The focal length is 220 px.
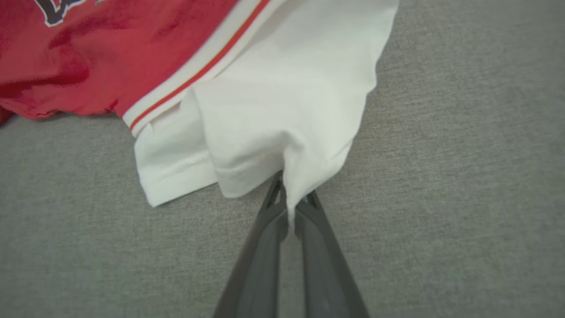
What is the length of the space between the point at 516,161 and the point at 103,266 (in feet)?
0.698

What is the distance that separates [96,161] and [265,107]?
121mm

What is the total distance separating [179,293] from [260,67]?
11.6 centimetres

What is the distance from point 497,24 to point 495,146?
8.9cm

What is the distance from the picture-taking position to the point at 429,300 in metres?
0.086

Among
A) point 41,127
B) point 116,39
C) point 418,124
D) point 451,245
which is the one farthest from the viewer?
point 41,127

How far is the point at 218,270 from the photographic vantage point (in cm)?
10.2

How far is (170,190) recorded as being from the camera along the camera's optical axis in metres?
0.114

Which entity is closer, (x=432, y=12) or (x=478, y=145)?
(x=478, y=145)

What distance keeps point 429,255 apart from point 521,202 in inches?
1.94

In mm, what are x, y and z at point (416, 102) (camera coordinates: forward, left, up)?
(116, -72, 30)

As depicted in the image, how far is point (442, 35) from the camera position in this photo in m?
0.130

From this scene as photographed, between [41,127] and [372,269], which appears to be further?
[41,127]

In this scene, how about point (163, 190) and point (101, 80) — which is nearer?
point (163, 190)

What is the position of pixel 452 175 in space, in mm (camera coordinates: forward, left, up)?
(101, -80, -8)

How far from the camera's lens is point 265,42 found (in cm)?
10.4

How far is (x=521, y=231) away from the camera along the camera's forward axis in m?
0.089

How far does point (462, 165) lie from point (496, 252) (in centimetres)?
3.9

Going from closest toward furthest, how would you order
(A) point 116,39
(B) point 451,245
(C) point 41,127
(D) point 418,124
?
(B) point 451,245, (D) point 418,124, (A) point 116,39, (C) point 41,127

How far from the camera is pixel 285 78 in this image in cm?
10.0

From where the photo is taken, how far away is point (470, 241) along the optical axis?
9.1 centimetres

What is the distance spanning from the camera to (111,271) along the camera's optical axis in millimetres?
110

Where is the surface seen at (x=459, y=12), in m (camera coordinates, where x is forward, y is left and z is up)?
(0.136, -0.115, 0.095)
